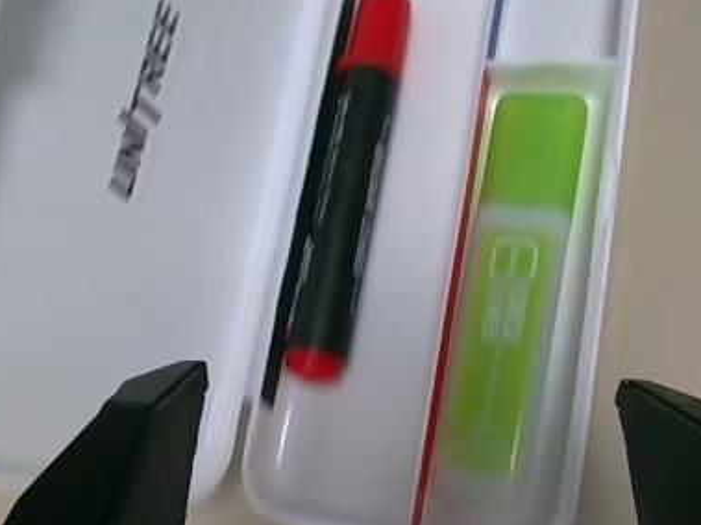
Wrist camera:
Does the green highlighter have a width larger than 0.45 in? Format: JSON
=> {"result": true}
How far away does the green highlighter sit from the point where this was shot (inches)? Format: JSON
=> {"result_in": 7.5}
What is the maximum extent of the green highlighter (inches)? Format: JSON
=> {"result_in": 4.3}
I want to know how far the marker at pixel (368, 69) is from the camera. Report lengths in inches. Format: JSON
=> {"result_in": 8.4}
